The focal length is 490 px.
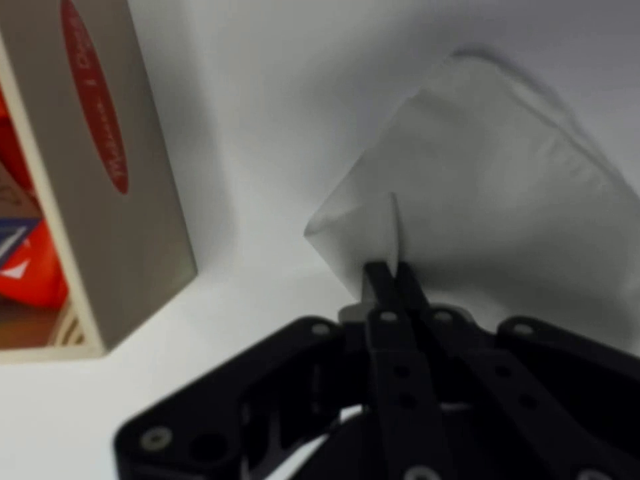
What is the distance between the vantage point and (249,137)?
0.171m

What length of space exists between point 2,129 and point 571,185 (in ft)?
0.577

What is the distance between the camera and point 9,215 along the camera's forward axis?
0.394ft

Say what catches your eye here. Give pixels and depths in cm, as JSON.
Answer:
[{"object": "red oval label", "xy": [95, 97], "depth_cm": 13.8}]

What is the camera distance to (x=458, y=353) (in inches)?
4.28

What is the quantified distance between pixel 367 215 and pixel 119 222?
0.080 meters

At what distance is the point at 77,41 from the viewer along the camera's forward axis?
133 millimetres

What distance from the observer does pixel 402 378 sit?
96 millimetres

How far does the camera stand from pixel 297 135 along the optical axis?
16.8 cm

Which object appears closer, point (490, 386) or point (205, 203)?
point (490, 386)

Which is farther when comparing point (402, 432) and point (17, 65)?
point (17, 65)

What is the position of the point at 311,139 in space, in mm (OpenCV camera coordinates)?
(-3, -35, 168)

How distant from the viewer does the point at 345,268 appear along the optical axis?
0.577 feet

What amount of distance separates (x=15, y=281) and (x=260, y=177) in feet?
0.276

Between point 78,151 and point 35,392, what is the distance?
0.496 ft

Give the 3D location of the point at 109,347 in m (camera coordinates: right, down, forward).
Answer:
(-0.056, 0.028, 0.127)

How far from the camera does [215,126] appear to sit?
0.172 metres

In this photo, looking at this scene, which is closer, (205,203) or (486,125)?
(486,125)
